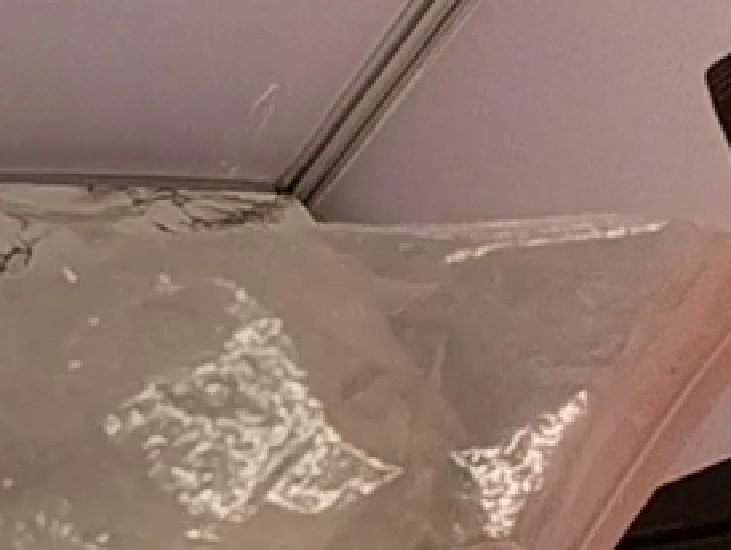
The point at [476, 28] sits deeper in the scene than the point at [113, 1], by 19.6 cm.
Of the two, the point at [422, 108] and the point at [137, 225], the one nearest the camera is the point at [137, 225].
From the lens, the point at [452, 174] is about 79.7 cm away.
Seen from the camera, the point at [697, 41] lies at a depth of 66.0 cm.
